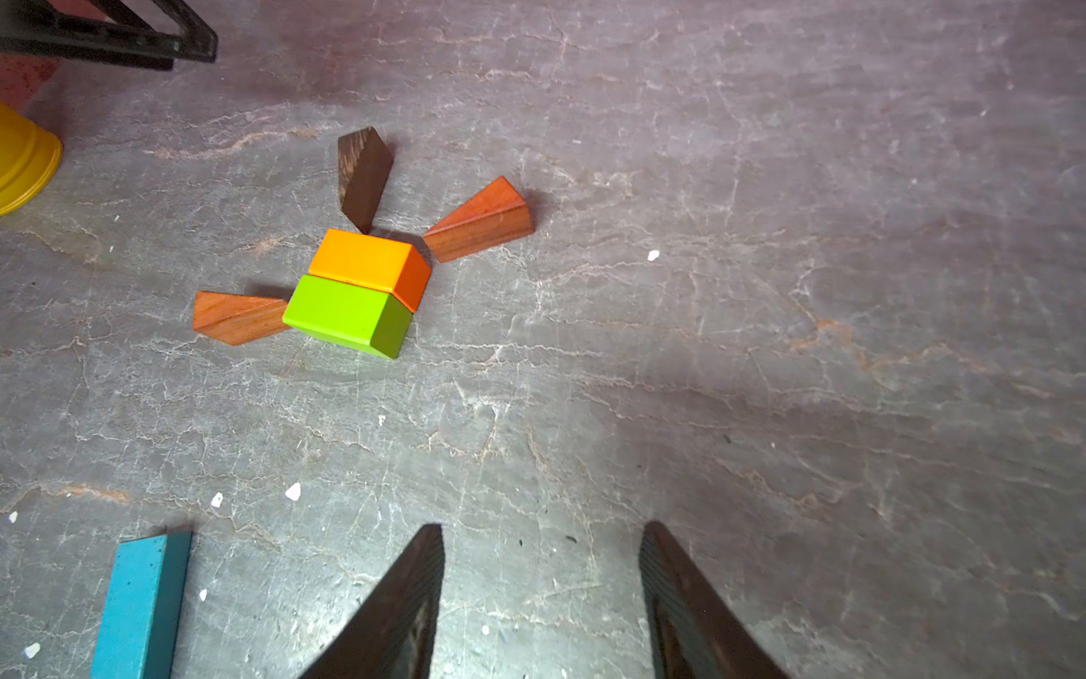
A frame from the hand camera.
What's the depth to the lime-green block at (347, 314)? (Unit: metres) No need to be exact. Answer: about 0.21 m
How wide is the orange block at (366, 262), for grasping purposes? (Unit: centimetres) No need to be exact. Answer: about 3 cm
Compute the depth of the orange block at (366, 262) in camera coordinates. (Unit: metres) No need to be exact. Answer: about 0.22 m
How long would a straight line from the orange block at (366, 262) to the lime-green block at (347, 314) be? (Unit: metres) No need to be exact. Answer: about 0.03 m
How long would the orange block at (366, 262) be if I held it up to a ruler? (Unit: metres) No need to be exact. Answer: about 0.07 m
